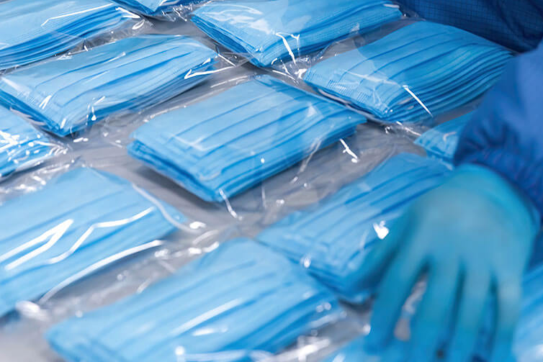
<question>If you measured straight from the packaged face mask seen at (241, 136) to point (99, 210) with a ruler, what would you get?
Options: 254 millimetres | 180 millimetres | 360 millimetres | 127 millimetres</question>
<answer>127 millimetres</answer>
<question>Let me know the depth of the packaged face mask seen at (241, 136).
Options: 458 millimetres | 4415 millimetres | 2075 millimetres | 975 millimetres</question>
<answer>975 millimetres</answer>
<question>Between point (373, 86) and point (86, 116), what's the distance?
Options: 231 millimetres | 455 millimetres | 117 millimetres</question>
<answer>231 millimetres</answer>
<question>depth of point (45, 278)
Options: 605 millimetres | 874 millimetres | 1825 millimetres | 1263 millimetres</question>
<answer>874 millimetres</answer>
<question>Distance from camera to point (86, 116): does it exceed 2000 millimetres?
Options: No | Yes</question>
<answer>No</answer>
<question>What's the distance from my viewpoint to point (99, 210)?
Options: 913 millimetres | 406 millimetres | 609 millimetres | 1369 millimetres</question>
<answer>913 millimetres</answer>
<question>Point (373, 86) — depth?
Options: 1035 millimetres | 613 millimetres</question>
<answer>1035 millimetres</answer>
